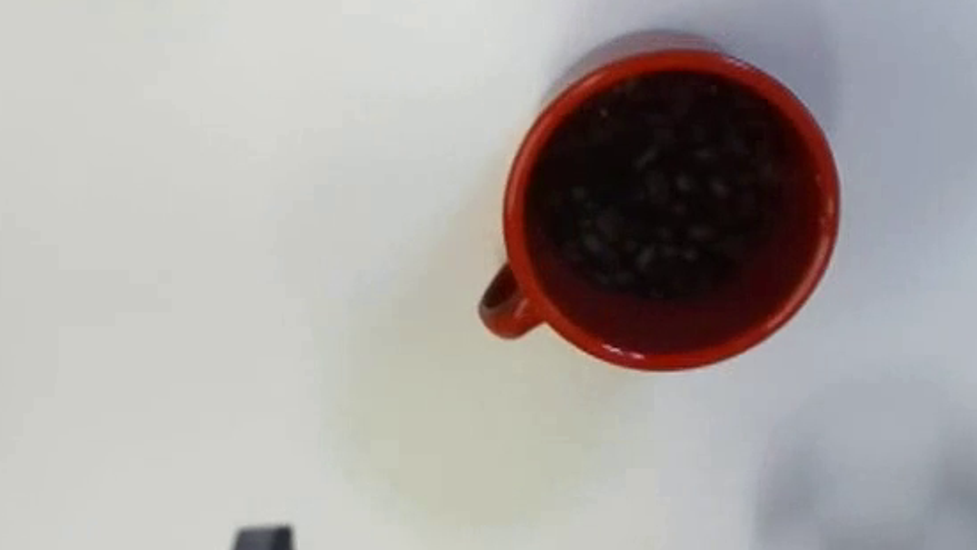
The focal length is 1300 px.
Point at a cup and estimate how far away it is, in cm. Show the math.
Position in the image: (655, 334)
Edge pixels: (634, 367), (710, 46)
Size in the image = sqrt((710 - 634)^2 + (367 - 46)^2) = 330 px
Physical size ≈ 9.1 cm
Distance from the camera = focal length * physical size / size in the image = 1300 * 9.1 / 330 = 35.8 cm
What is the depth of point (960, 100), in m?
0.420
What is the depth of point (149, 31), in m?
0.445
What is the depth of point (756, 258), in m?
0.399
